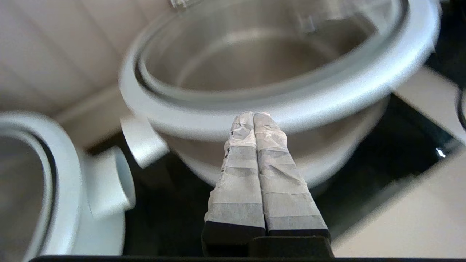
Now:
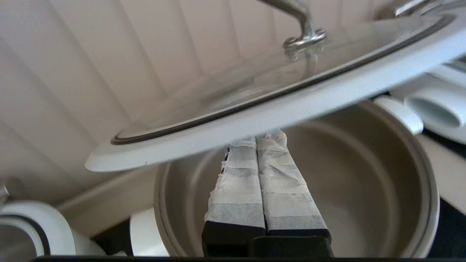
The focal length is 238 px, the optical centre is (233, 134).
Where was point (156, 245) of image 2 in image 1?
[149, 139]
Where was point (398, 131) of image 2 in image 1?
[361, 27]
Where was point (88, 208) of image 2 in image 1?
[72, 127]
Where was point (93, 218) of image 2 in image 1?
[80, 135]
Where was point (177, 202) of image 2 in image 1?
hidden
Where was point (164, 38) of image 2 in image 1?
out of view
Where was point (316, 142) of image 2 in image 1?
[288, 50]
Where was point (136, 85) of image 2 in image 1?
out of view
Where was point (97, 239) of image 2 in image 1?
[92, 151]
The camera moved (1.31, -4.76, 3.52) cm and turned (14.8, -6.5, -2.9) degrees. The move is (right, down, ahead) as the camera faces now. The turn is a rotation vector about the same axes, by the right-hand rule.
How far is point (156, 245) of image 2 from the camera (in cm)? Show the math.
Same point in image 1: (149, 139)
Lens distortion: small
Corrected for the turn = (149, 139) rotated by (-14.8, 6.5, 2.9) degrees = (174, 197)
Disparity in y = 197 − 245 = -48 px
Pixels from centre = 197 − 134 = 63 px
Depth = (focal length × move down − pixels from centre × move ahead) ÷ disparity = (238 × (-4.76) − 63 × 3.52) ÷ (-48) = (-1132.88 − 221.76) ÷ (-48) = -1354.64 ÷ (-48) = 28.2 cm
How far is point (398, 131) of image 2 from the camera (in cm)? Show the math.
Same point in image 1: (361, 27)
Lens distortion: small
Corrected for the turn = (361, 27) rotated by (-14.8, 6.5, 2.9) degrees = (390, 97)
Disparity in y = 97 − 131 = -34 px
Pixels from centre = 97 − 134 = -37 px
Depth = (focal length × move down − pixels from centre × move ahead) ÷ disparity = (238 × (-4.76) − (-37) × 3.52) ÷ (-34) = (-1132.88 − (-130.24)) ÷ (-34) = -1002.64 ÷ (-34) = 29.5 cm
